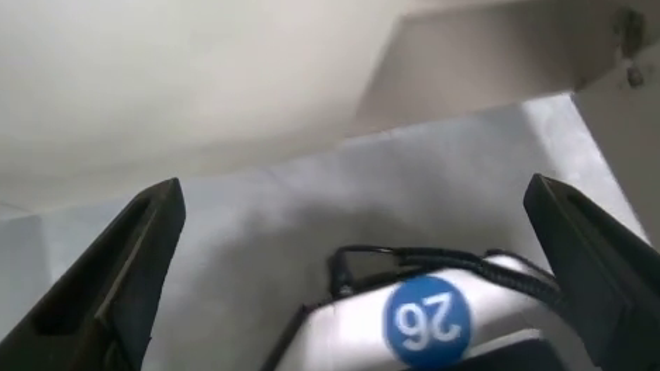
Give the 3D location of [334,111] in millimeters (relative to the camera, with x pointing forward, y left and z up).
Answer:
(451, -3, 70)

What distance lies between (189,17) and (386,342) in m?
0.36

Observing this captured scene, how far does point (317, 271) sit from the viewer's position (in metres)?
0.69

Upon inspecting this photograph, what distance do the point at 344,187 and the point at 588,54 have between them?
39.3cm

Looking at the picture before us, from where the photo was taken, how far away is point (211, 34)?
0.862 feet

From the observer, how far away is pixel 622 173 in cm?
65.0

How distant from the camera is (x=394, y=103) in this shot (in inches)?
24.95

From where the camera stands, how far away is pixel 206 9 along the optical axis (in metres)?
0.24

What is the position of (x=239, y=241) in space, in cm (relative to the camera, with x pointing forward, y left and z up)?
(68.6, 13.8, -8.5)

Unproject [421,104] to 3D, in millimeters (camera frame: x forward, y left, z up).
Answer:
(638, -124, 109)

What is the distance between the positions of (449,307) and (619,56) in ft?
1.30

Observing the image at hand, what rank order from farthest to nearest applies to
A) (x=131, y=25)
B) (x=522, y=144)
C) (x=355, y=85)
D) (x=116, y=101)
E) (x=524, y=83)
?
(x=522, y=144) → (x=524, y=83) → (x=355, y=85) → (x=116, y=101) → (x=131, y=25)

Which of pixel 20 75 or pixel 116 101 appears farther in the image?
pixel 116 101

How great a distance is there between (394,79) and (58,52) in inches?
18.41

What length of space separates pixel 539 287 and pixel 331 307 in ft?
0.75

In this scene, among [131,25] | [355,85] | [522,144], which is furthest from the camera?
[522,144]

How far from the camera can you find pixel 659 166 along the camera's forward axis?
592 mm

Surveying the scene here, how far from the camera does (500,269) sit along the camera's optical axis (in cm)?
49.1

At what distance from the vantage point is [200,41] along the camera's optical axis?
26.6cm

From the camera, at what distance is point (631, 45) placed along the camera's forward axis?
577mm

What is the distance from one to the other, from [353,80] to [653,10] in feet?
1.33

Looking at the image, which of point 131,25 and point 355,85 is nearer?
point 131,25
